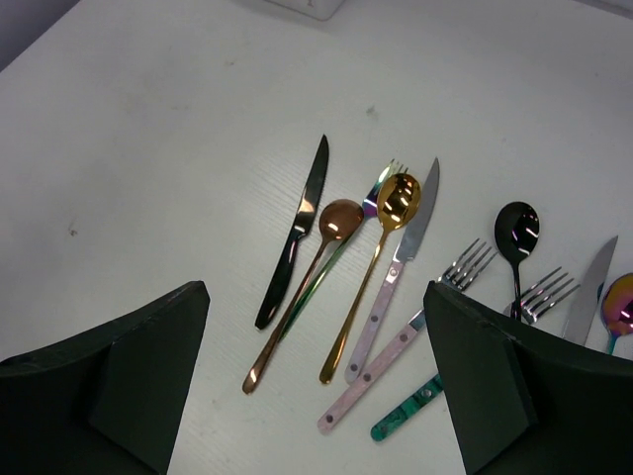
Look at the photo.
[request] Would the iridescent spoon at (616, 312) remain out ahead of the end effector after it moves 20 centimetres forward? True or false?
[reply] false
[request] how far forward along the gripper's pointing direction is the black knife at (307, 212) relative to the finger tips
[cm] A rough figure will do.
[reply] 19 centimetres
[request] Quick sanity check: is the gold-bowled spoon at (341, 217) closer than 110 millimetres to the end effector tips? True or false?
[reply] false
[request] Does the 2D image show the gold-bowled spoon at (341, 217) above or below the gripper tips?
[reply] above
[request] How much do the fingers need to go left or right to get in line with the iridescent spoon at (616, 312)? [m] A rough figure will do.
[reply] 0.25 metres to the right
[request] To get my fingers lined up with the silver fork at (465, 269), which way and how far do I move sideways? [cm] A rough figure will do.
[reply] 14 centimetres to the right
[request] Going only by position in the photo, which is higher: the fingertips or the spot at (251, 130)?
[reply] the spot at (251, 130)
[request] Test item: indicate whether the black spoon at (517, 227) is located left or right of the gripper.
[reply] right
